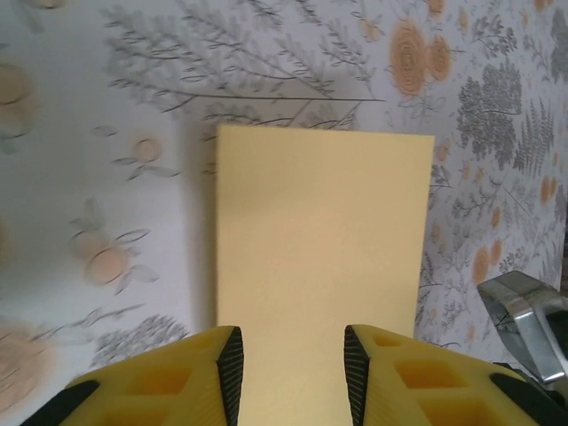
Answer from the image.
What's the spatial distance between the spot at (381, 177) and the spot at (211, 356), in inches? Number only. 4.2
What's the spatial distance between the spot at (512, 25) and the spot at (534, 56), in inches? Number only. 3.0
What's the spatial distance between the spot at (556, 230) and the spot at (303, 275), in inches? Number only. 21.8
Work out how far the spot at (556, 230) is from the camera's viewpoint. Give it in inches. Number only. 20.6
In this picture, how far from the camera is the spot at (303, 275), in inches? Number only. 5.7
